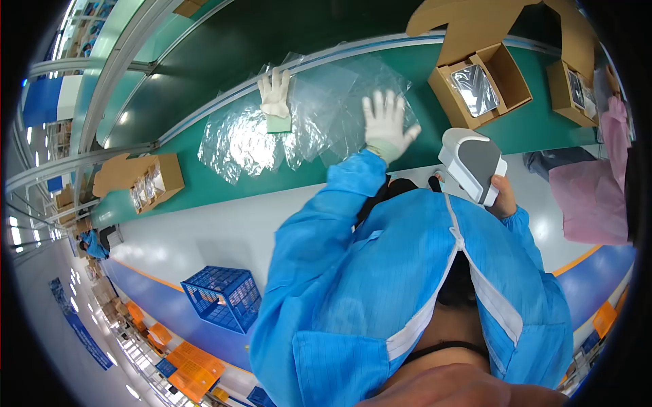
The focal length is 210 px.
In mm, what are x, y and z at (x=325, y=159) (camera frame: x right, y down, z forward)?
(5, -86, 512)

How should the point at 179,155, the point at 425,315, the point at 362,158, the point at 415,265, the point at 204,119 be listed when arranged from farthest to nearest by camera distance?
the point at 179,155 → the point at 204,119 → the point at 362,158 → the point at 415,265 → the point at 425,315

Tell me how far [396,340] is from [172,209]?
1074 mm

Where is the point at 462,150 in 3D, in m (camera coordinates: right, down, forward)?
(0.195, -0.062, 0.241)

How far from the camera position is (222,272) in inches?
73.37

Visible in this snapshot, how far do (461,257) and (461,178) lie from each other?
6.20 inches

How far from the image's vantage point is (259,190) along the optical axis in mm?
600

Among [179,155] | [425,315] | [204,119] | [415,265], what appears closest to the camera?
[425,315]

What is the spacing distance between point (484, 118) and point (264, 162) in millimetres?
556

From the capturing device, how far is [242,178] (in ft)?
1.985

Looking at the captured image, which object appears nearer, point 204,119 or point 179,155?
point 204,119

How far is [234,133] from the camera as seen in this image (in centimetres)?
57.9

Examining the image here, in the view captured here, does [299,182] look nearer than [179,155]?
Yes

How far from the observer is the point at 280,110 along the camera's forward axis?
1.643 ft

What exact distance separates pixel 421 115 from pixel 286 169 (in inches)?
14.57

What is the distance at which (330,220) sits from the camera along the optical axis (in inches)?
13.22

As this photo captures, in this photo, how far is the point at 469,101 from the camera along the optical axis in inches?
71.42

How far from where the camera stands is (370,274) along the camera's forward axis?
193mm

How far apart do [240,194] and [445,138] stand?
58.5cm

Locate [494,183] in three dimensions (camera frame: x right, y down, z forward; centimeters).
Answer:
(25.4, -1.6, 23.2)

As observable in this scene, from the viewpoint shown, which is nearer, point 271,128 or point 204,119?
point 271,128

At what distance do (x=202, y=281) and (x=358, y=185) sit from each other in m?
2.077

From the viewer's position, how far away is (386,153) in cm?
41.5
